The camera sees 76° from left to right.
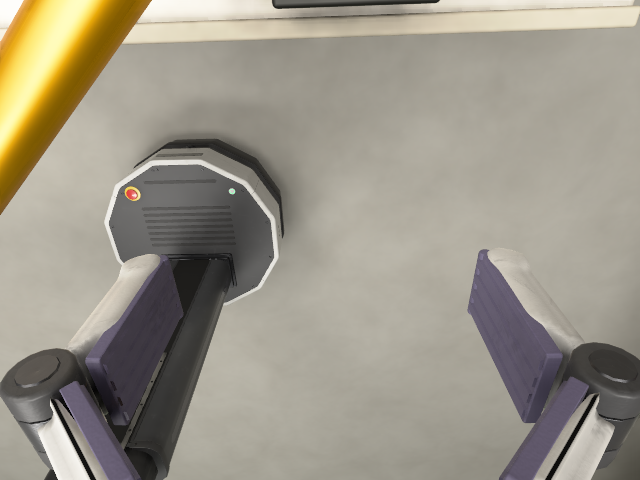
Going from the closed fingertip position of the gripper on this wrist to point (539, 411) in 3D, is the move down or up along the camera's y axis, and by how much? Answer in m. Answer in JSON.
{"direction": "down", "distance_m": 0.028}

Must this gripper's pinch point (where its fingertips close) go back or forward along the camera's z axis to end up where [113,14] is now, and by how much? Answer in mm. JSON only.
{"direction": "forward", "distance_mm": 29}

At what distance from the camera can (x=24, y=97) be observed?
17.7 cm

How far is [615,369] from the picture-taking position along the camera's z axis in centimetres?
8.5

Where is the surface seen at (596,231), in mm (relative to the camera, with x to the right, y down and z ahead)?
(1065, -33, 1592)

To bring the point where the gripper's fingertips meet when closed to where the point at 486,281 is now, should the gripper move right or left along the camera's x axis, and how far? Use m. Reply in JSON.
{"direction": "right", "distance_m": 0.048}

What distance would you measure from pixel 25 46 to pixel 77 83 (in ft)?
0.070

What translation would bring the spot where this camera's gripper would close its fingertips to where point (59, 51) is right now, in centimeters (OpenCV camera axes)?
(-10.6, -9.0, 3.2)

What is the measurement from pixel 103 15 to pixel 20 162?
86mm

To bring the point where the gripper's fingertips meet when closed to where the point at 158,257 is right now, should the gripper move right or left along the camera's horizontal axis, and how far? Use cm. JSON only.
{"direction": "left", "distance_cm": 5.1}

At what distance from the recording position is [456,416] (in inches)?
85.80

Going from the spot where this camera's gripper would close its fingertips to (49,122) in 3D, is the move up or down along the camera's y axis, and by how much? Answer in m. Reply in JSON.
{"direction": "up", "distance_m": 0.067}

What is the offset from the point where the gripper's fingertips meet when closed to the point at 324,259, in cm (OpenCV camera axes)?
(1.7, 6.6, 154.4)

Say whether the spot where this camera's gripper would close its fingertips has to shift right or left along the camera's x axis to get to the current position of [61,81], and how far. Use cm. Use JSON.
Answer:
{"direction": "left", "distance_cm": 11.1}

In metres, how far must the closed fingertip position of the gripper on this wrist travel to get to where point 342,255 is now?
1.536

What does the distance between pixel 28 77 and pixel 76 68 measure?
19 millimetres

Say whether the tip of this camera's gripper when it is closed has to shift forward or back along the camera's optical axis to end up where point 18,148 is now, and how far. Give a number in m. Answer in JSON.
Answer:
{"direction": "forward", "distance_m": 0.057}

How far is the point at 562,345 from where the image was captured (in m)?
0.095

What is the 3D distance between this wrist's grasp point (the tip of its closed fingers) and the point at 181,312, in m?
0.049

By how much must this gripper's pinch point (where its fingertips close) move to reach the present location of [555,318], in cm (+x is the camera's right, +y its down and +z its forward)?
(5.6, 0.5, -3.6)
